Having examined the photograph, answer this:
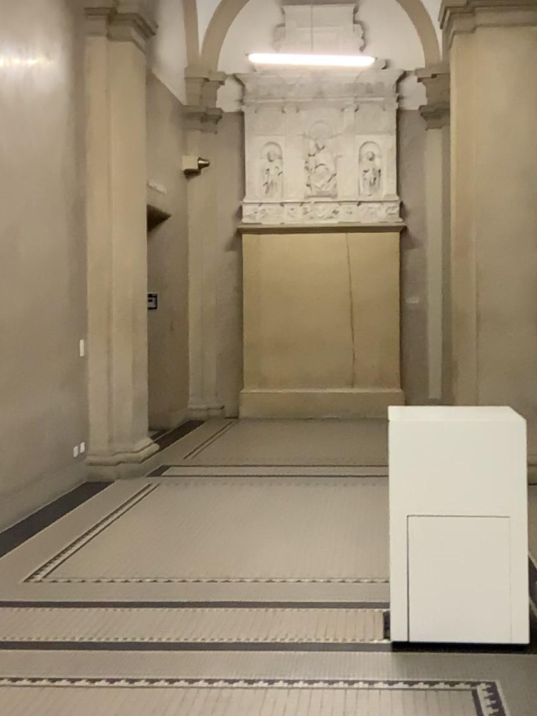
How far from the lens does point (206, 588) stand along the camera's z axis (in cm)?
505

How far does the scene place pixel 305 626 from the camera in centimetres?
460

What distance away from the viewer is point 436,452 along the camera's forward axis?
435cm

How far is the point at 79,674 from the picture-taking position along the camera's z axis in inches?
163

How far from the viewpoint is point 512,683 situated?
13.0ft

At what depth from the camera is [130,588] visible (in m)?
5.08

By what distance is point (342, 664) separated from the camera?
420 centimetres

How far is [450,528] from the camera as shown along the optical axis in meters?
4.36
